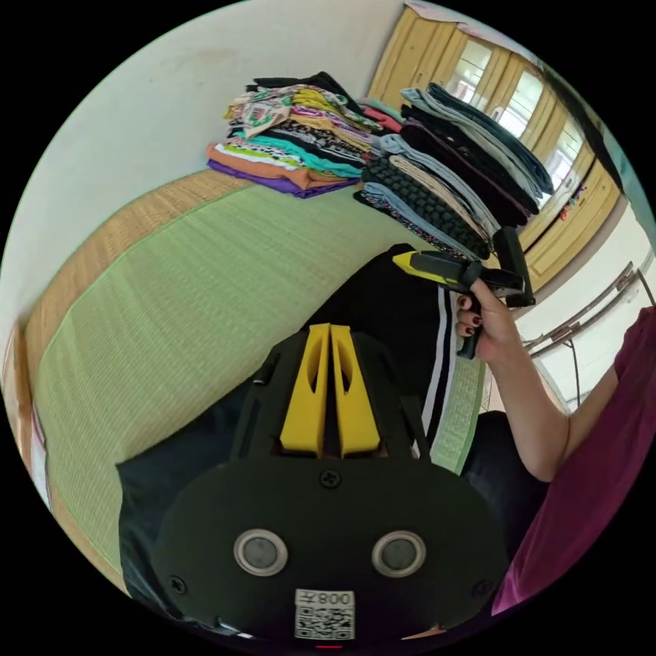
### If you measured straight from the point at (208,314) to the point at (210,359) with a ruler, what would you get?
77 millimeters.

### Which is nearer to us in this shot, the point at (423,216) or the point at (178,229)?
The point at (178,229).

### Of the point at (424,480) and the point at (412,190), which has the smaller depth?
The point at (424,480).

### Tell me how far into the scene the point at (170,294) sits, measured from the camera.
270 millimeters.

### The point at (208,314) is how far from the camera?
276 millimeters.

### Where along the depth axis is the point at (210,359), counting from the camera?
249 millimeters.

